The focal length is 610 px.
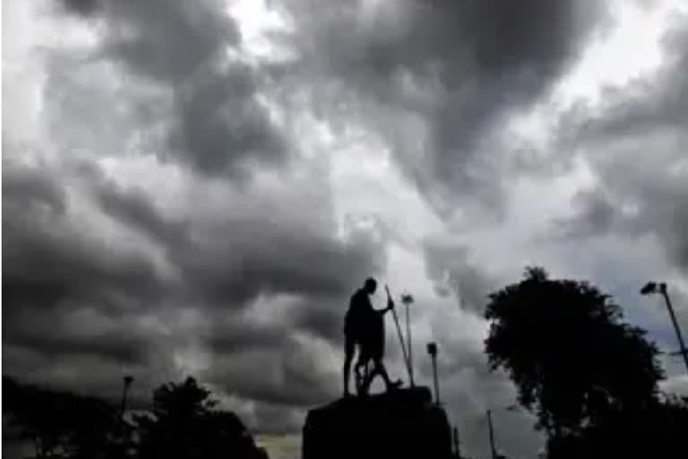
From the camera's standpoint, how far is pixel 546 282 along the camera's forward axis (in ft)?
115

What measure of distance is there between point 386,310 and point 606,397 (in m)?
26.8

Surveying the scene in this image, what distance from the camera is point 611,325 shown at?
109 feet

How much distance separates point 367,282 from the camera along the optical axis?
1128 cm

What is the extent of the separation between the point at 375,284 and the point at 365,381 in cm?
177

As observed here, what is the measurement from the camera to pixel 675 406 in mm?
27938

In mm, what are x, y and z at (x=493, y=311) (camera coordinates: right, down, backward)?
(8757, 4812, -35688)

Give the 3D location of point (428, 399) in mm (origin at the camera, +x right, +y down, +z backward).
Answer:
(1470, 2948, -10555)

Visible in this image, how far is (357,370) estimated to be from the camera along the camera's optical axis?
1119 cm

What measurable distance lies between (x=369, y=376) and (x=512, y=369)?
85.3 feet

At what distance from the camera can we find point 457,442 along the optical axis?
4662cm

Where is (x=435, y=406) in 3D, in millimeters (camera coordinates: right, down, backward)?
(1576, 3036, -10430)

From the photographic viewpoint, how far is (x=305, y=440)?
11.0m

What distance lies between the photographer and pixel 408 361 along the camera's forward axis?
12055 mm

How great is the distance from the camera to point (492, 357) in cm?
3553
